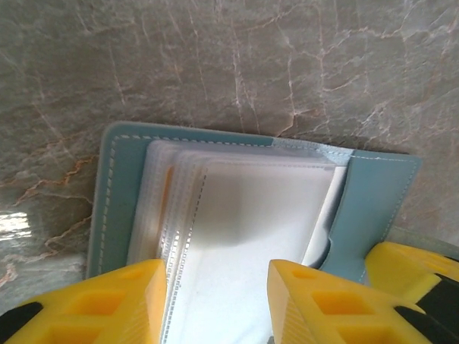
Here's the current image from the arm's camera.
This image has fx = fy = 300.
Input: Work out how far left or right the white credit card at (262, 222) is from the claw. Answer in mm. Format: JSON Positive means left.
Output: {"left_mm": -16}
